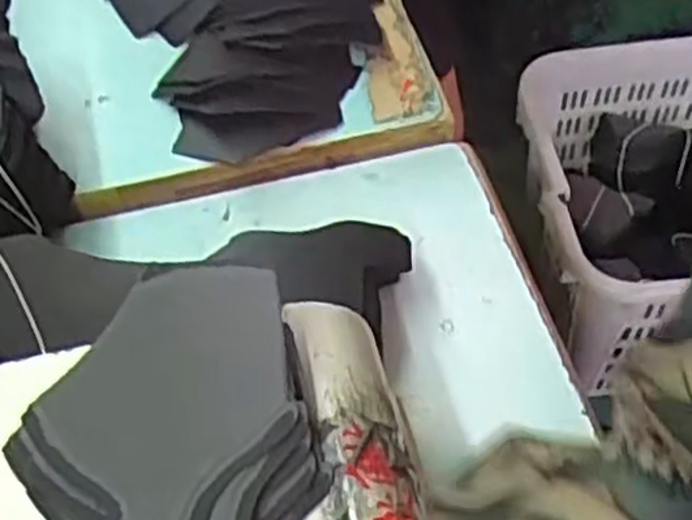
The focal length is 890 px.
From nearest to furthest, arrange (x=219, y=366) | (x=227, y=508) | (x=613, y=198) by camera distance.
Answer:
1. (x=227, y=508)
2. (x=219, y=366)
3. (x=613, y=198)

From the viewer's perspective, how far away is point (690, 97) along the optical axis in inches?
61.54

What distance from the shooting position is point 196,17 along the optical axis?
0.78 meters

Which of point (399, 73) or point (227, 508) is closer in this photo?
point (227, 508)

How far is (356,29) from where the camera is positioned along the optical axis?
29.62 inches

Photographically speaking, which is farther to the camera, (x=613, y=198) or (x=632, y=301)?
(x=613, y=198)

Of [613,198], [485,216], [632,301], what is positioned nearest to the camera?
[485,216]

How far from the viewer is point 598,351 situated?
4.224 ft

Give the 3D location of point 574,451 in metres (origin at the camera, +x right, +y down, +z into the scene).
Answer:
(0.072, 0.061, 0.279)

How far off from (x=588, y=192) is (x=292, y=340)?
108.7cm

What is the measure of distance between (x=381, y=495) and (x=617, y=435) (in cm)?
14.2

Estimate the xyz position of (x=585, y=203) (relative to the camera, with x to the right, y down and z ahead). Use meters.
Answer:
(0.373, -0.086, 1.402)

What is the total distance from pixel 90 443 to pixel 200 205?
0.33 metres

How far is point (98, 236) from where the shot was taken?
66.8cm

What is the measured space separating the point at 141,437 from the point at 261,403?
5.3 centimetres

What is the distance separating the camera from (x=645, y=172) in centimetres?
151.0

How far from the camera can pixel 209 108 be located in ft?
2.29

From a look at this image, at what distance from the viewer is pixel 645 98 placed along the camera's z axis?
154.4cm

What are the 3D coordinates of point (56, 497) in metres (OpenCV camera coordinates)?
(-0.120, 0.098, 0.362)

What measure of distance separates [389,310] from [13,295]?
246mm

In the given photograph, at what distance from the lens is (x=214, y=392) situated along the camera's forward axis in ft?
1.27

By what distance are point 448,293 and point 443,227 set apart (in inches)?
2.31
